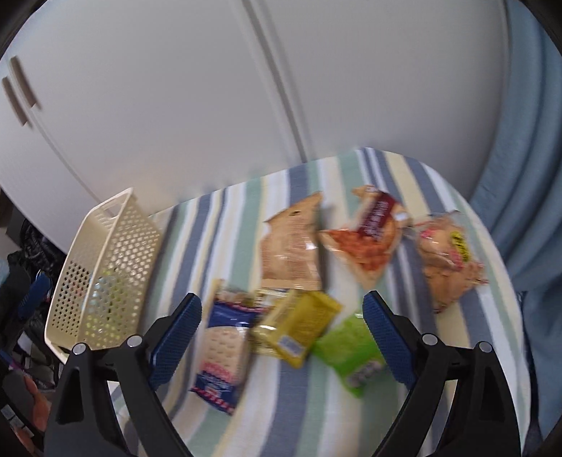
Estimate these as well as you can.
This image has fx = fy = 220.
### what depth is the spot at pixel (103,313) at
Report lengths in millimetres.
201 mm.

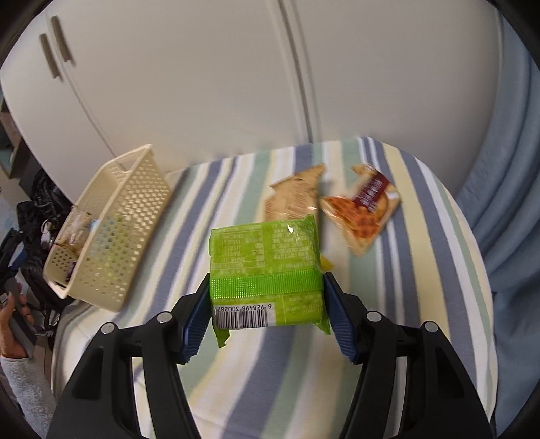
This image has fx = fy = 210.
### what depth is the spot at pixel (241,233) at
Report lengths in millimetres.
122 mm.

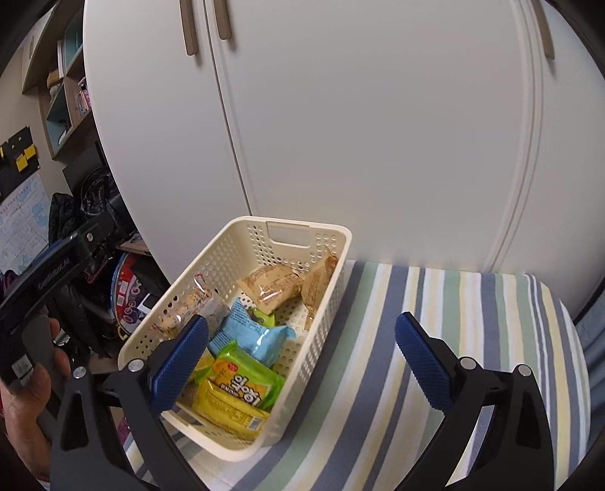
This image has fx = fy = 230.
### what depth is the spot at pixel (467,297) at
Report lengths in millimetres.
304 mm.

